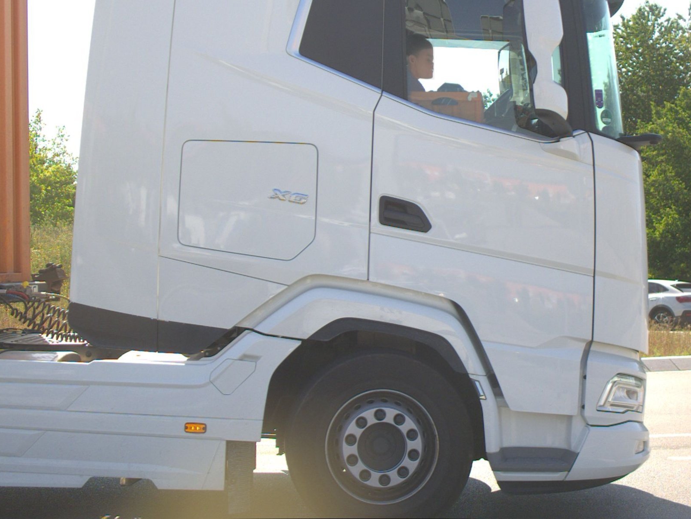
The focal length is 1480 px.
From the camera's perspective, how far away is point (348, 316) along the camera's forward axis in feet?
24.9

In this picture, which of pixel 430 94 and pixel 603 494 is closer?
pixel 430 94

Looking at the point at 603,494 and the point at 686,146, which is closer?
the point at 603,494

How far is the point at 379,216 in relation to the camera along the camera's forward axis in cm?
754

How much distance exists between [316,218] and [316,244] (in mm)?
130

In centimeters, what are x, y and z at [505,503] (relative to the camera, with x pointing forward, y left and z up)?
(885, -95, -145)

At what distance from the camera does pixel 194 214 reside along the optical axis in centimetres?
762

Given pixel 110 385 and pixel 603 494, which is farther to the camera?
pixel 603 494

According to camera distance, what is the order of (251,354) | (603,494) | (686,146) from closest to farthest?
(251,354), (603,494), (686,146)

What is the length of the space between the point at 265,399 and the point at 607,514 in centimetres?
232

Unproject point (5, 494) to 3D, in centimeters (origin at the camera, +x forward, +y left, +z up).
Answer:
(893, 205, -141)

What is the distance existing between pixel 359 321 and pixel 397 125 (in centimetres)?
103

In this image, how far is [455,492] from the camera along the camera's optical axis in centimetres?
914

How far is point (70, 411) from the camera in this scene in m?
7.66

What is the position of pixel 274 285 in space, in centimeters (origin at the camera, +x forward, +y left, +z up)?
(772, 37, -14)

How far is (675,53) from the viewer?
237 feet

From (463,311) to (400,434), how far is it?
2.33 ft

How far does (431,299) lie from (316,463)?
1027mm

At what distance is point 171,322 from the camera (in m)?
7.69

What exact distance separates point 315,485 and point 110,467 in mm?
1065

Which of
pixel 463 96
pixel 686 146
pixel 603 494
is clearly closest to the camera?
pixel 463 96

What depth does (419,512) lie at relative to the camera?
846 cm

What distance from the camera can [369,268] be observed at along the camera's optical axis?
755 cm
